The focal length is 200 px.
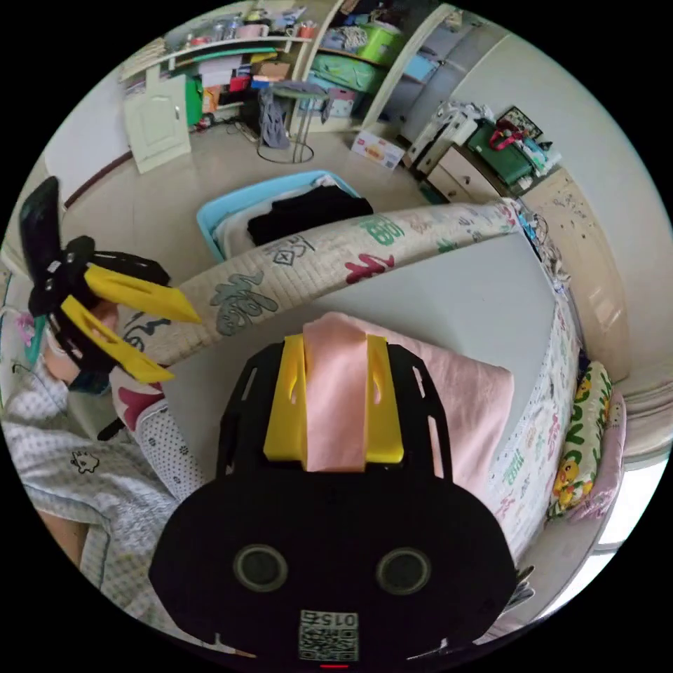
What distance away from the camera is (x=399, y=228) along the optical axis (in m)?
0.36

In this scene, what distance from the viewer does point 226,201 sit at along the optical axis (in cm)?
55.6

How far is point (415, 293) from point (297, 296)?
0.678 ft

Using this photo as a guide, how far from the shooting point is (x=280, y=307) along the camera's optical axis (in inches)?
9.44

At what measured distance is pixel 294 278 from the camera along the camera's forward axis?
0.837ft

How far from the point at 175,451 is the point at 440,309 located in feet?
1.54

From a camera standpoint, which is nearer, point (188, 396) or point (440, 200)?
point (188, 396)

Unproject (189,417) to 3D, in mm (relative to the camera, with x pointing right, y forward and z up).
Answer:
(-171, 182, -89)

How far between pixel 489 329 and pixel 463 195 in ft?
4.85

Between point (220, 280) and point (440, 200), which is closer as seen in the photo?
point (220, 280)

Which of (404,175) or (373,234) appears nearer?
(373,234)

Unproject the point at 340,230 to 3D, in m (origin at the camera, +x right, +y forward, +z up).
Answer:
(0.006, 0.307, 0.187)

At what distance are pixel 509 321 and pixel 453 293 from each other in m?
0.23

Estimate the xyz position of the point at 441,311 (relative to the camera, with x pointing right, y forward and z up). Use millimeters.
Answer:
(196, 339, 54)

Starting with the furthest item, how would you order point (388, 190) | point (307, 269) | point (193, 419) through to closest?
1. point (388, 190)
2. point (307, 269)
3. point (193, 419)

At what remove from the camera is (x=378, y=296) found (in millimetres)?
297

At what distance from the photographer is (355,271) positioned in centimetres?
29.2

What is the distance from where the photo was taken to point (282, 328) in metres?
0.23

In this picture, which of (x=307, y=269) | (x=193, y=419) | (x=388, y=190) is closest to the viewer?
(x=193, y=419)

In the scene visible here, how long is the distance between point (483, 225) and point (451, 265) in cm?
48.1

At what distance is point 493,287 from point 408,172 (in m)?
1.79

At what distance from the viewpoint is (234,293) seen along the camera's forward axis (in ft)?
0.75

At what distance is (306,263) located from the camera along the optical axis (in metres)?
0.27
